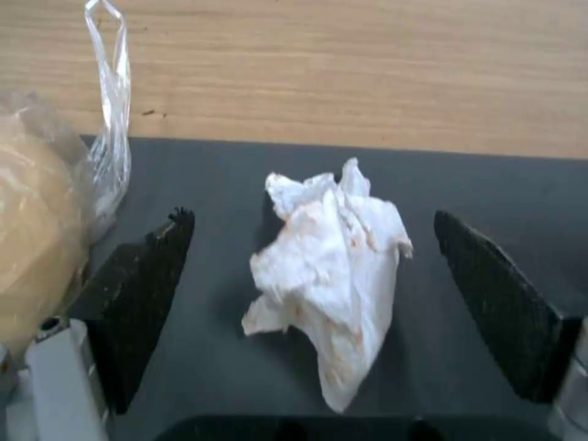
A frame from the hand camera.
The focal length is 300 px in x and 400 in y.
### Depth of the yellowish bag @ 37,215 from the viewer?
11 centimeters.

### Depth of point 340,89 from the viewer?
21 centimeters.

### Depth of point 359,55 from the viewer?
23 centimeters.

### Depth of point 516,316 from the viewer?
8 centimeters.

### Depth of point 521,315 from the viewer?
8 centimeters.

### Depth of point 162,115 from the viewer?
18 centimeters.

